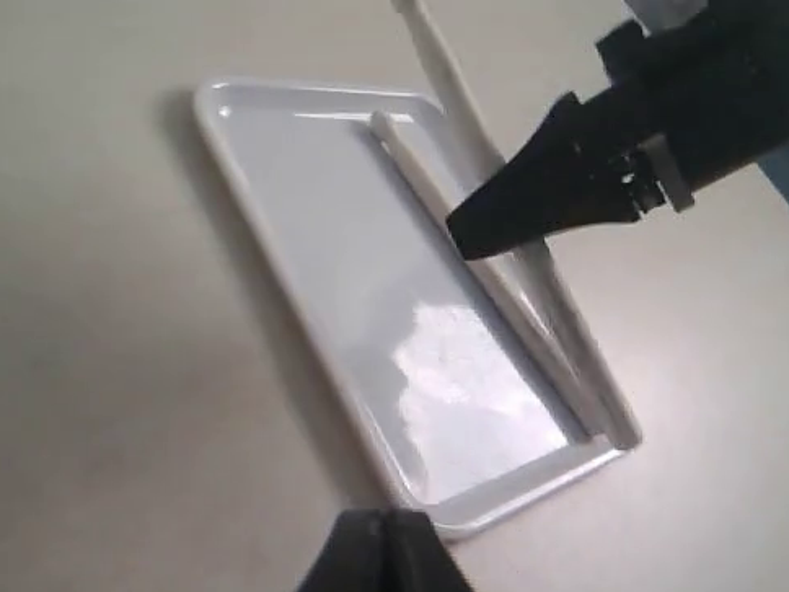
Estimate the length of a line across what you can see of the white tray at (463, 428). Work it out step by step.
Physical size ≈ 26.6 cm
Edges: (302, 85), (520, 506)
Size in the image = √((520 - 302)² + (506 - 85)²) = 474 px
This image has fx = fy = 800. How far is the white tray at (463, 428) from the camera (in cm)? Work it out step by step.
Depth = focal length × physical size / size in the image = 800 × 26.6 / 474 = 44.9 cm
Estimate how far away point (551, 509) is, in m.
0.41
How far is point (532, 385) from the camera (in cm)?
45.6
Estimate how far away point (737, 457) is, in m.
0.54
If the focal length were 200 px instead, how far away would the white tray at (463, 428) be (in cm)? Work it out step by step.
Depth = focal length × physical size / size in the image = 200 × 26.6 / 474 = 11.2 cm
